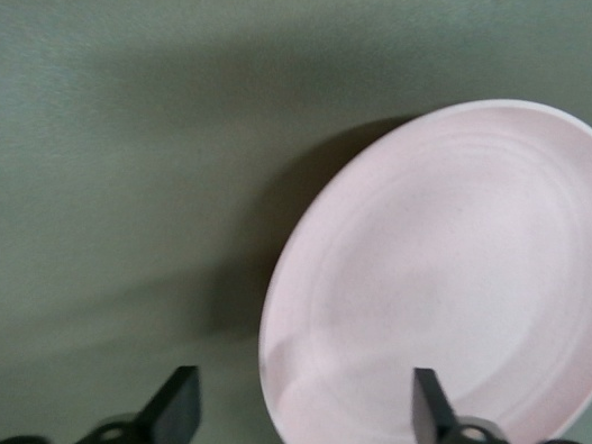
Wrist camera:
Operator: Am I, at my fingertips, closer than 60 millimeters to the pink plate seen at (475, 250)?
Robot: No
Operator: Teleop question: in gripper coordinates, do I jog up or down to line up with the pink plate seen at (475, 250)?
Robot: Up
